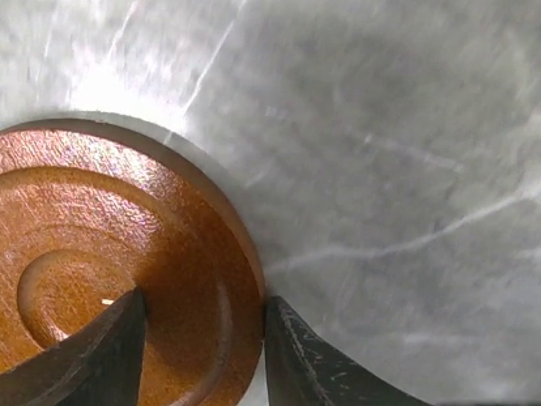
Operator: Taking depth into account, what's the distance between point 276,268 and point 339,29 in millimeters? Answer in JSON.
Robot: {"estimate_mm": 65}
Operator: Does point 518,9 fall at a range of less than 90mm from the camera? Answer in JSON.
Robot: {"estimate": false}
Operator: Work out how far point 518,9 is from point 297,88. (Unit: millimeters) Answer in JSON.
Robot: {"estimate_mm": 51}
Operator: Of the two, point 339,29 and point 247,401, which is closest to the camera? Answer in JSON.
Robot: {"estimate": "point 339,29"}
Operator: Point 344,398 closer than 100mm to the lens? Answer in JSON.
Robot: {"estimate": true}
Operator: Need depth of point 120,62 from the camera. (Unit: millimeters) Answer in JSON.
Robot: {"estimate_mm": 130}
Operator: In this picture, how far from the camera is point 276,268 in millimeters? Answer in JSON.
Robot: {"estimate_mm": 147}
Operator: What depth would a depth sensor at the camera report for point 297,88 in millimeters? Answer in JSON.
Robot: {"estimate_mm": 130}
